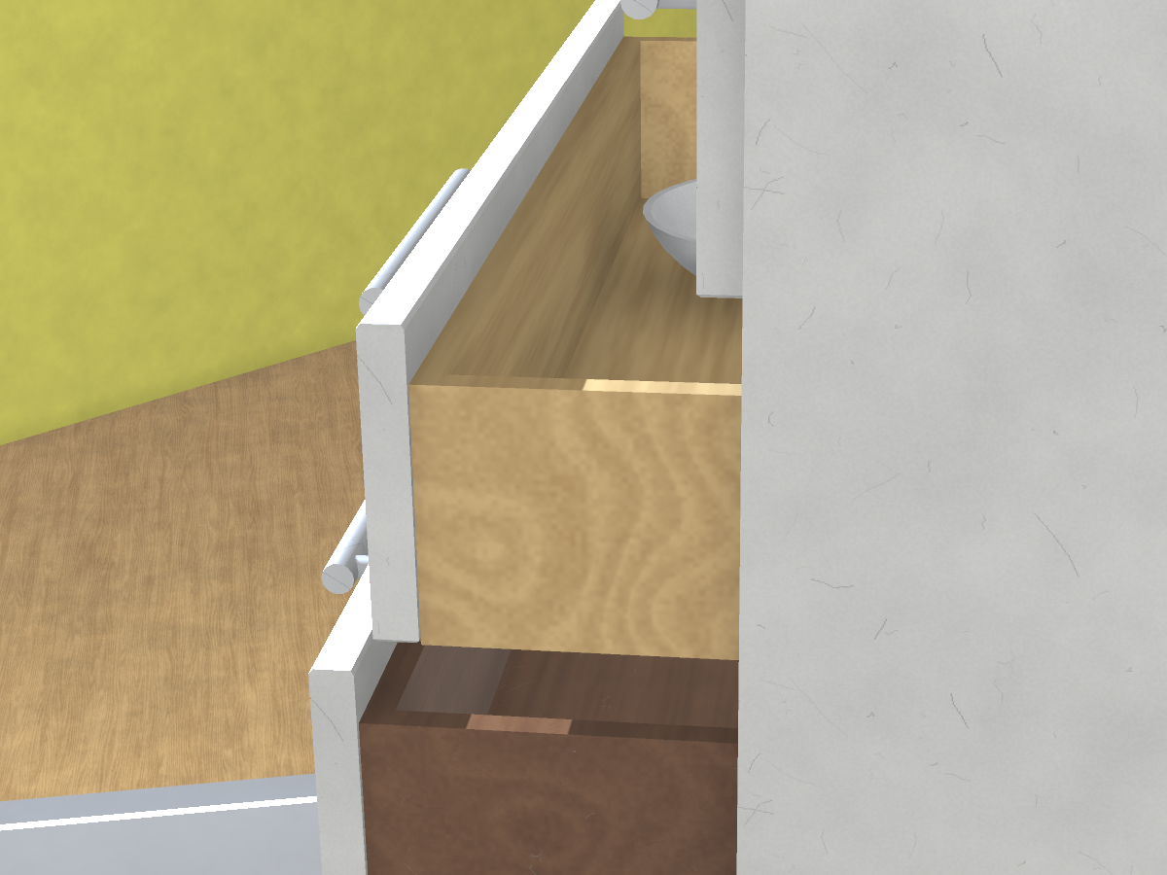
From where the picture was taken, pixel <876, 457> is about 0.523 m away.
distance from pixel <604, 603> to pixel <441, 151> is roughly 3.596 m
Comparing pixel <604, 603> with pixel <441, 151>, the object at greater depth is pixel <441, 151>.
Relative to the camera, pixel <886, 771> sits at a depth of 0.553 m.
